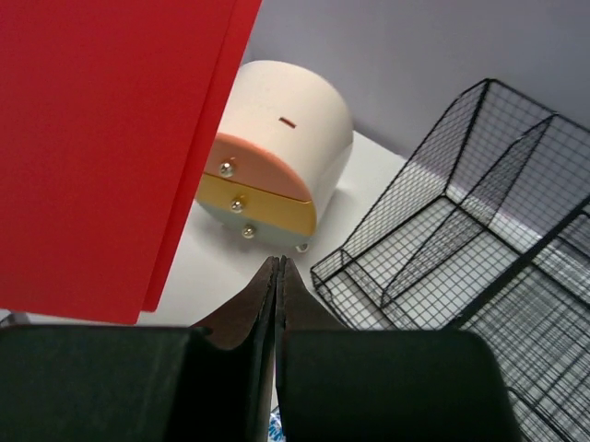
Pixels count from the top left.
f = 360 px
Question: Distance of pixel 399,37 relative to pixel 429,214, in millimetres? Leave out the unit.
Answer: 301

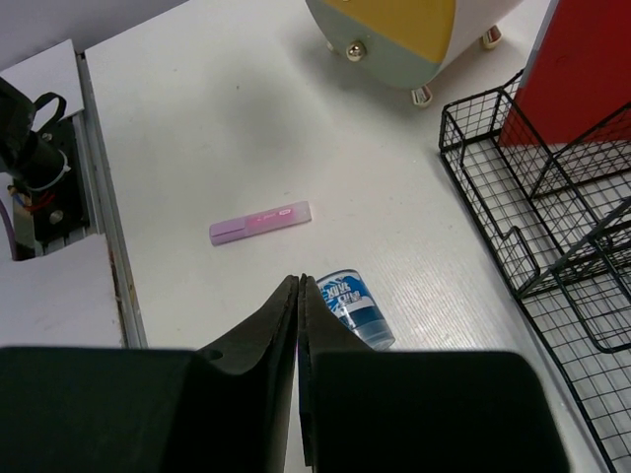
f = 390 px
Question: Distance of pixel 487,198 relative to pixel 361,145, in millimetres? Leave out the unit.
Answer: 156

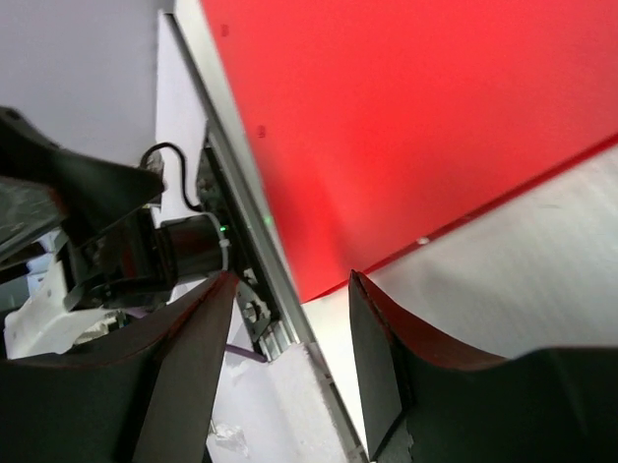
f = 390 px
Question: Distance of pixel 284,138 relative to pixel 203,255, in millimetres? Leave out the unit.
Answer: 160

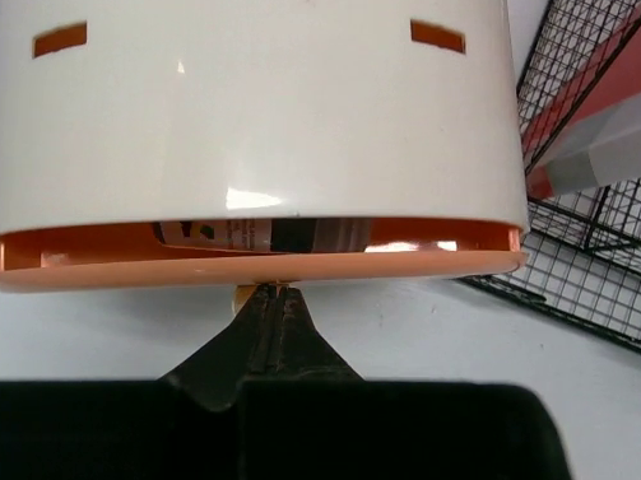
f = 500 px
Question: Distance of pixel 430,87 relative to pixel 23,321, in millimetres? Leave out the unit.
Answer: 355

